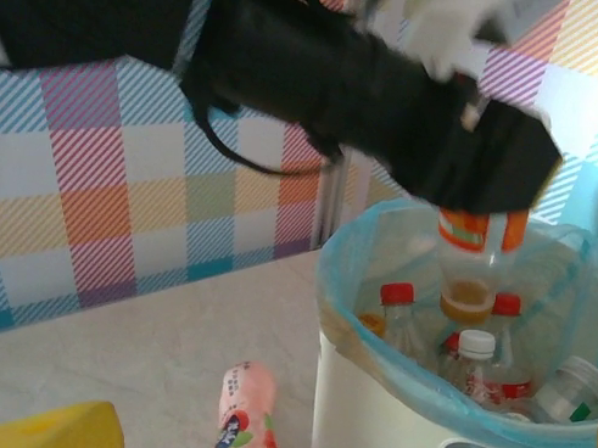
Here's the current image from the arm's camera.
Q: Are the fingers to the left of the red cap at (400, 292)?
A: Yes.
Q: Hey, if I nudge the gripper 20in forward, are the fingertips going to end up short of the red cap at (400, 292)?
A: No.
